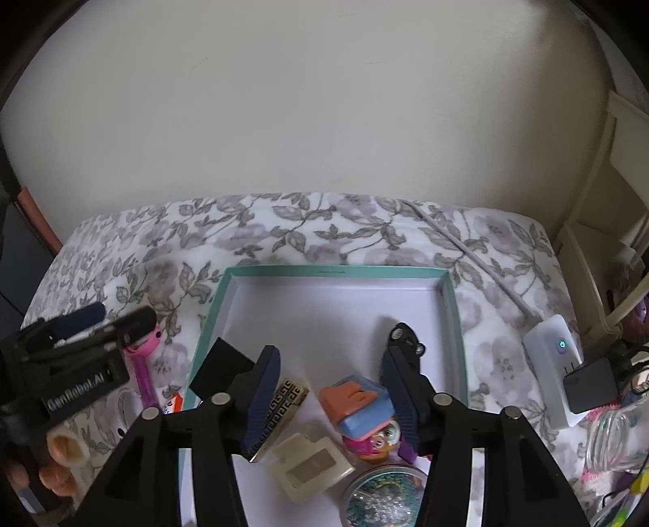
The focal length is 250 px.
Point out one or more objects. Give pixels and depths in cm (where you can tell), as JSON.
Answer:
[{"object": "white power adapter", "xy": [553, 365]}, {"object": "small toy", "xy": [357, 410], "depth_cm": 12.3}, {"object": "bed", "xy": [324, 226], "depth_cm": 31.1}, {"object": "teal box", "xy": [340, 270], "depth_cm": 23.7}]

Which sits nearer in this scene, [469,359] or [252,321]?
[469,359]

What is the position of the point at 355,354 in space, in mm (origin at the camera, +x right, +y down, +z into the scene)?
(23, 60, 211)

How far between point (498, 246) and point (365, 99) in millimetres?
254

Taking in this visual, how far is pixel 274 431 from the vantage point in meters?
0.167

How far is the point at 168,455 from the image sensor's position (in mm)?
53

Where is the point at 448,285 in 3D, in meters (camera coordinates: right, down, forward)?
(0.112, 0.000, 0.217)

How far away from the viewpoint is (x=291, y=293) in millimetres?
254

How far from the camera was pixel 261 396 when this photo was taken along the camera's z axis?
86 mm

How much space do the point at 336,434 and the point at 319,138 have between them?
1.151 feet

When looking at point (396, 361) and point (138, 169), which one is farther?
point (138, 169)

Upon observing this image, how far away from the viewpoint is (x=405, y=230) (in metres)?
0.293

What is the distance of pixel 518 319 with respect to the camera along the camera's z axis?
0.680 ft

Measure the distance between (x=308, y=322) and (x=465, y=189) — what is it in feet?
0.982

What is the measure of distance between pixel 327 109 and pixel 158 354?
36.9cm

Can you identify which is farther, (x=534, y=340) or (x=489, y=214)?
(x=489, y=214)

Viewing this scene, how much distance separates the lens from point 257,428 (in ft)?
0.253

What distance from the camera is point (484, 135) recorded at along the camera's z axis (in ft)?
0.800
